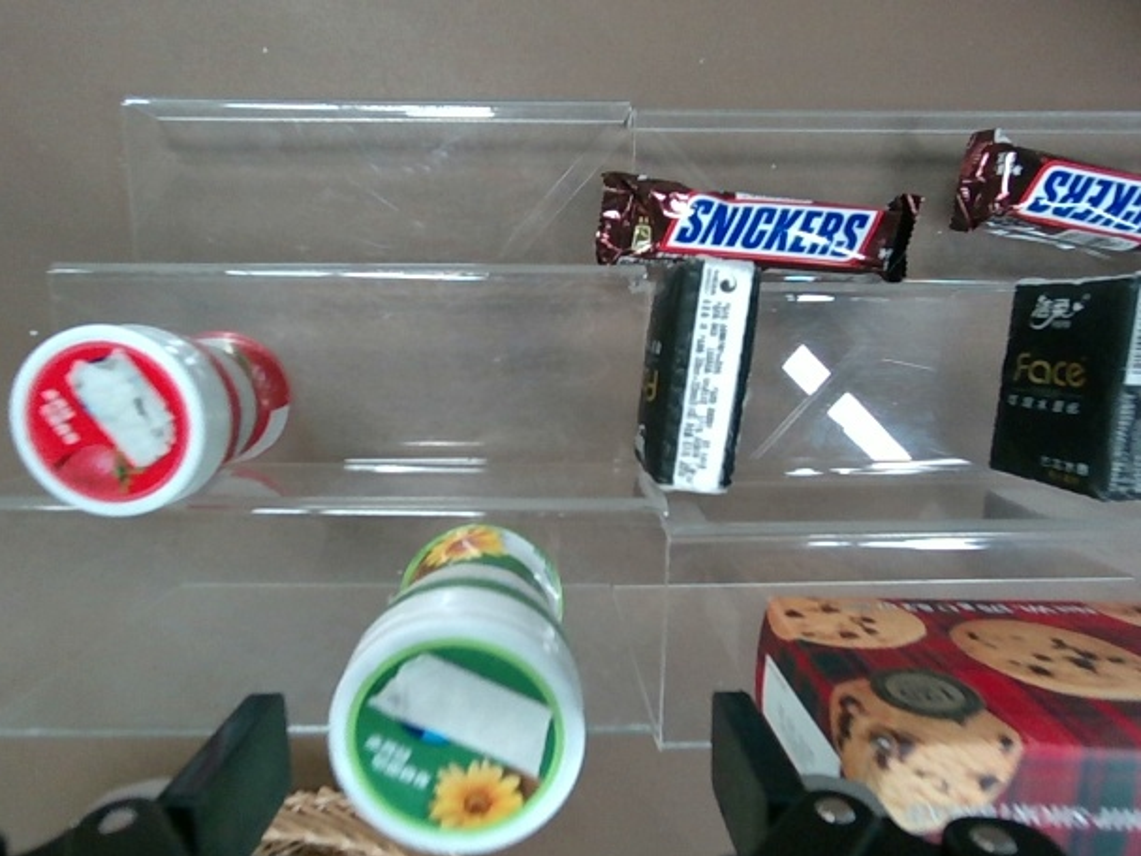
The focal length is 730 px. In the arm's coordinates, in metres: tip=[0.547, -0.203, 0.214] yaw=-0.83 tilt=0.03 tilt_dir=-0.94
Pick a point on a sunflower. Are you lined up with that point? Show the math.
Sunflower: pixel (478, 796)
Spot straight below the gripper: (502, 701)
Offset right in the picture ≈ -0.006 m
Offset up in the picture ≈ -0.020 m
Picture right, in the arm's axes = (cos(yaw), sin(yaw)) = (cos(-0.83), sin(-0.83)) = (0.675, -0.738)
Picture up, in the arm's axes = (-sin(yaw), cos(yaw)) = (0.738, 0.675)
Move = offset right × picture right + offset up × picture up = -0.006 × (0.675, -0.738) + (-0.020) × (0.738, 0.675) = (-0.019, -0.009) m
Goal = tip + move = (0.547, -0.203) + (-0.019, -0.009) = (0.528, -0.212) m
Length of the move = √((-0.019)² + (-0.009)²) = 0.021 m
Lined up (within 0.02 m)? 0.021 ≥ 0.02, so no
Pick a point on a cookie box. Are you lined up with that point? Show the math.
Cookie box: pixel (953, 725)
Spot straight below the gripper: (502, 701)
Offset right in the picture ≈ 0.101 m
Offset up in the picture ≈ -0.011 m
Picture right, in the arm's axes = (cos(yaw), sin(yaw)) = (cos(-0.83), sin(-0.83)) = (0.675, -0.738)
Picture up, in the arm's axes = (-sin(yaw), cos(yaw)) = (0.738, 0.675)
Move = offset right × picture right + offset up × picture up = 0.101 × (0.675, -0.738) + (-0.011) × (0.738, 0.675) = (0.060, -0.082) m
Goal = tip + move = (0.547, -0.203) + (0.060, -0.082) = (0.607, -0.285) m
Length of the move = √(0.060² + (-0.082)²) = 0.102 m
Lined up (within 0.02 m)? 0.102 ≥ 0.02, so no
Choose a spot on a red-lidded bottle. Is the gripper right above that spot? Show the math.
Red-lidded bottle: pixel (126, 418)
Spot straight below the gripper: (502, 701)
Offset right in the picture ≈ -0.106 m
Offset up in the picture ≈ 0.058 m
Picture right, in the arm's axes = (cos(yaw), sin(yaw)) = (cos(-0.83), sin(-0.83)) = (0.675, -0.738)
Picture up, in the arm's axes = (-sin(yaw), cos(yaw)) = (0.738, 0.675)
Move = offset right × picture right + offset up × picture up = -0.106 × (0.675, -0.738) + 0.058 × (0.738, 0.675) = (-0.029, 0.117) m
Goal = tip + move = (0.547, -0.203) + (-0.029, 0.117) = (0.518, -0.086) m
Length of the move = √((-0.029)² + 0.117²) = 0.121 m
Lined up (within 0.02 m)? 0.121 ≥ 0.02, so no
